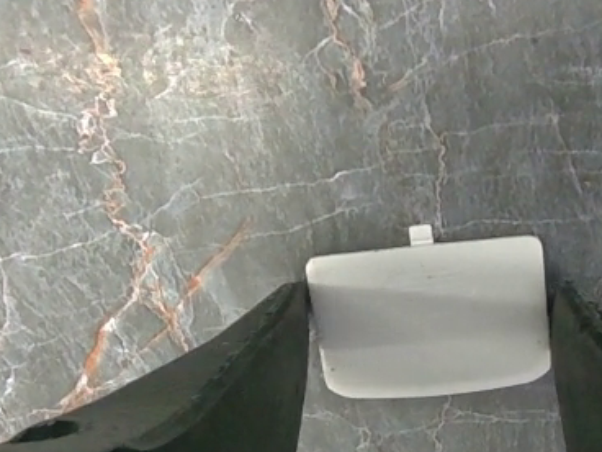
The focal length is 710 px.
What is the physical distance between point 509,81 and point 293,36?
0.041 m

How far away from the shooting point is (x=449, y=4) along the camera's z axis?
0.413 ft

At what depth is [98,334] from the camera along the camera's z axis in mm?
169

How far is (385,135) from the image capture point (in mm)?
138

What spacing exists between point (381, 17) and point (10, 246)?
0.305 feet

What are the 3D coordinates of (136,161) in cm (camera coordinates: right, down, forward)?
(-3.2, -1.3, 15.0)

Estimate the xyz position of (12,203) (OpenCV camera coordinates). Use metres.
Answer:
(-0.058, -0.005, 0.159)

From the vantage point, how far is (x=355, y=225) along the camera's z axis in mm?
147

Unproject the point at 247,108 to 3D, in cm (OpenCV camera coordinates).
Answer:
(-1.0, -2.3, 14.1)

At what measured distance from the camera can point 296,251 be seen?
152 millimetres

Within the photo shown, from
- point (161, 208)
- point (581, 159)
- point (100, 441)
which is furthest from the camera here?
point (161, 208)

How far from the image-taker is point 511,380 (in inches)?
5.99

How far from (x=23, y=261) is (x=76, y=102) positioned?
0.039m

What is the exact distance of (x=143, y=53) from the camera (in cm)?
14.1

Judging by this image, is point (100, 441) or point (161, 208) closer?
point (100, 441)

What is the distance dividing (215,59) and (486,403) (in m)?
0.095

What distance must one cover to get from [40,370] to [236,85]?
84 mm

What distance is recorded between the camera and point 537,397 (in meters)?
0.156

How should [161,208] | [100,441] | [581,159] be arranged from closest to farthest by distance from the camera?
[100,441], [581,159], [161,208]

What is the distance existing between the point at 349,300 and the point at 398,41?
0.055m

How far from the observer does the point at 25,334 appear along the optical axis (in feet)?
0.566

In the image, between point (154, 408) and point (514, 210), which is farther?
point (514, 210)

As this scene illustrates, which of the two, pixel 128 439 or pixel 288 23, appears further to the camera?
pixel 288 23
